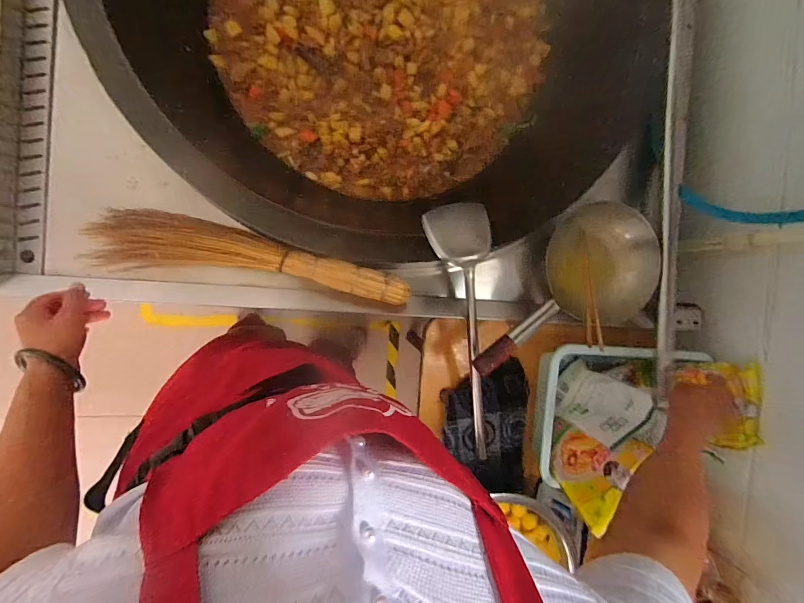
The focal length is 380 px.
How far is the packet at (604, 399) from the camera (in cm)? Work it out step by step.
Opposite edges: (558, 379), (649, 419)
Physical span ≈ 19.2 cm
Span in the image = √((649 − 558)² + (419 − 379)²) = 99 px
Distance from the camera = focal length × physical span ÷ span in the image = 380 × 19.2 ÷ 99 = 73.7 cm
